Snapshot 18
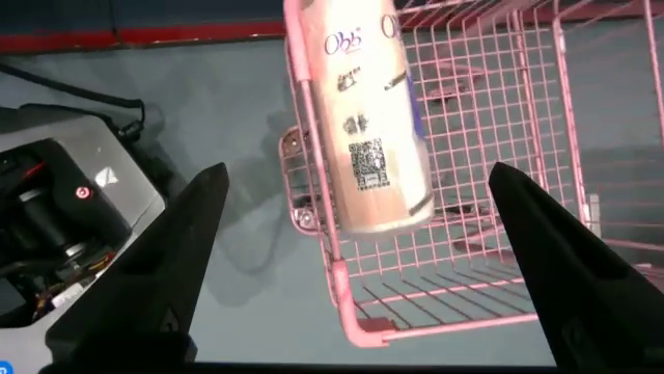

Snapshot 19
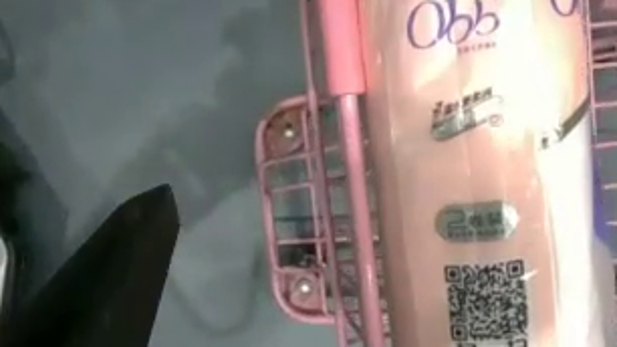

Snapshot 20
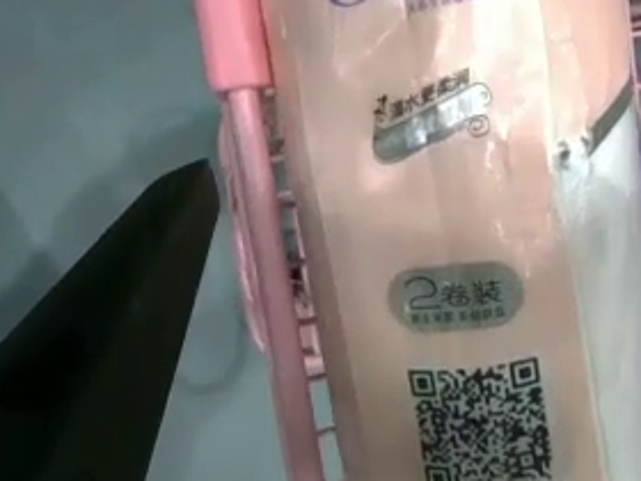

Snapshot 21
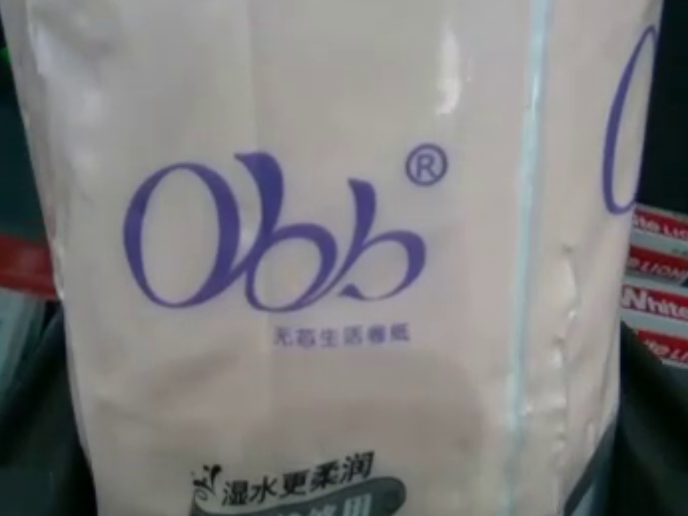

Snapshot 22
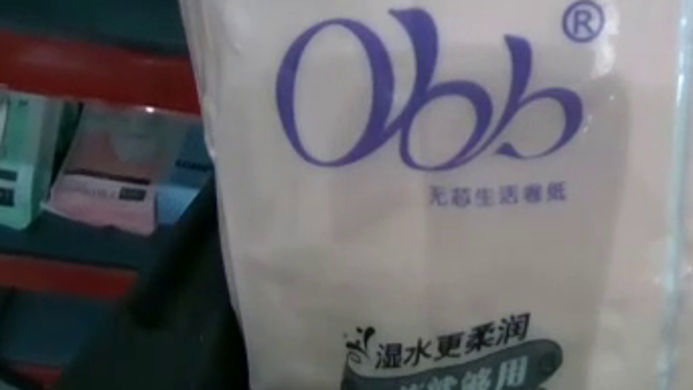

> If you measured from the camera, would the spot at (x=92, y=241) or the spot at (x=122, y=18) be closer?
Closer: the spot at (x=122, y=18)
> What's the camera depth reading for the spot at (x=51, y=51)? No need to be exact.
I'd say 41 cm.
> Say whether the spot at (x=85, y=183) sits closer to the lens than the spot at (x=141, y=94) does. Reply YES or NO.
NO
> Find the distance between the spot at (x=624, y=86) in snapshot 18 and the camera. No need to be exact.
Depth: 111 cm.
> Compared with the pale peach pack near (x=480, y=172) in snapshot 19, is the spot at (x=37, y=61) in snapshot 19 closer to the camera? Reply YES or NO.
NO
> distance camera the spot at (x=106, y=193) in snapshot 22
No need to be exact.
The depth is 78 cm.
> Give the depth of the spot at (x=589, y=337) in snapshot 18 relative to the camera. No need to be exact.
The spot at (x=589, y=337) in snapshot 18 sits about 7 cm away.
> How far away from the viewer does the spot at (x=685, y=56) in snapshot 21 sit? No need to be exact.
The camera is 62 cm from the spot at (x=685, y=56) in snapshot 21.
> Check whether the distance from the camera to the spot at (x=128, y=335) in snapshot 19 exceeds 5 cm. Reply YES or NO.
YES
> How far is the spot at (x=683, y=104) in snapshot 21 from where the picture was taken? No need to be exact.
65 cm, roughly.
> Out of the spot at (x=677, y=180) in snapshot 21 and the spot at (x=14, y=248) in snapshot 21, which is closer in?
The spot at (x=14, y=248) in snapshot 21, I think.
